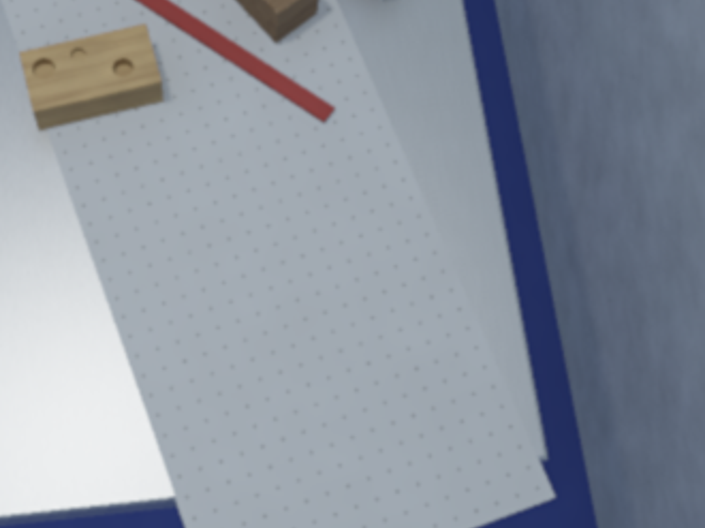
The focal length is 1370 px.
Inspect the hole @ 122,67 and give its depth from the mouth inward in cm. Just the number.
1
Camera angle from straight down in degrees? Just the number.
20
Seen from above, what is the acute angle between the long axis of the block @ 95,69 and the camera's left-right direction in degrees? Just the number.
16
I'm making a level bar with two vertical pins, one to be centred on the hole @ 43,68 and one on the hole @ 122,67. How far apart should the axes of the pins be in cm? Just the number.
5
